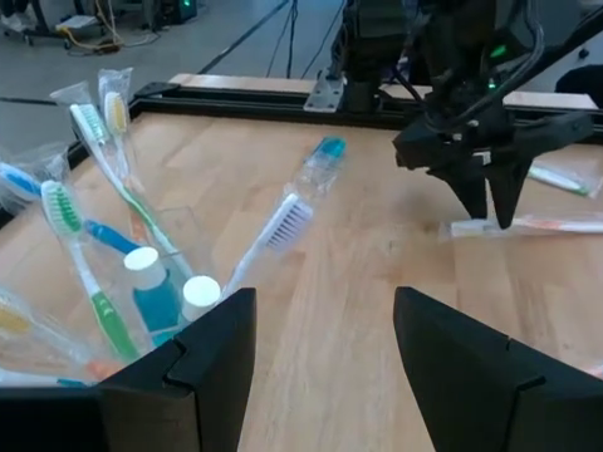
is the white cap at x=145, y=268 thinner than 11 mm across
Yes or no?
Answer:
No
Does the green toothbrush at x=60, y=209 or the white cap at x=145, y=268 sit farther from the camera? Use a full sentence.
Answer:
As for the green toothbrush at x=60, y=209 and the white cap at x=145, y=268, the farther away is the white cap.
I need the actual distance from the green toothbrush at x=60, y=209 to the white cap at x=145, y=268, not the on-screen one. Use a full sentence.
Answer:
The white cap at x=145, y=268 lies at a distance from the green toothbrush at x=60, y=209 of about 73 mm.
